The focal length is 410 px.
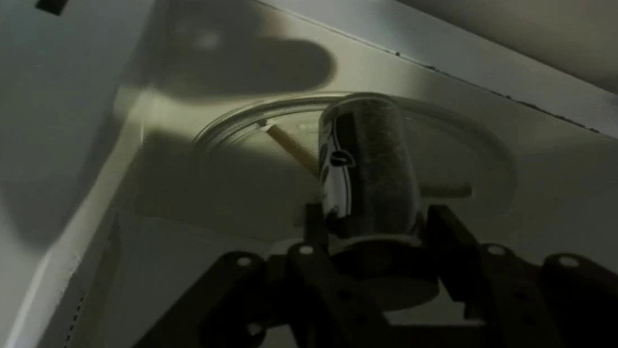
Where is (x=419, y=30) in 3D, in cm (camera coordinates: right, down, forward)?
(6.5, -8.4, 24.4)

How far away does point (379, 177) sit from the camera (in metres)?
0.167

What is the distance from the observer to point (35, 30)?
0.472ft

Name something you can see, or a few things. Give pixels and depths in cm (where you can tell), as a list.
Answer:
- spice bottle (378, 162): 17.2 cm
- glass turntable (218, 126)

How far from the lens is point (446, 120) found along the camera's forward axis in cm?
27.9

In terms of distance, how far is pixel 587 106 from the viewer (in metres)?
0.276

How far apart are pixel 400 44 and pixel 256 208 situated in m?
0.256

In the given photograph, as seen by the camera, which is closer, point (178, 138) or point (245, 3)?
point (245, 3)

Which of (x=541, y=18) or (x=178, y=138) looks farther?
(x=178, y=138)

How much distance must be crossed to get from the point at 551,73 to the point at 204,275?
263 mm

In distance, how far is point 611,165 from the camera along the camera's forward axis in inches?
11.87

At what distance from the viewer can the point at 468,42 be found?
0.254 metres

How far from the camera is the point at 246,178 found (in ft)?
1.243

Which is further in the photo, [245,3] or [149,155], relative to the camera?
[149,155]

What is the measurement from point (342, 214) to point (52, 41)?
12.4cm

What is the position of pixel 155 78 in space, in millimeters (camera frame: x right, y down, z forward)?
(-96, -59, 255)

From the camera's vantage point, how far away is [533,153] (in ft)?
0.981

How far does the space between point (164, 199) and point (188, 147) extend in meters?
0.128
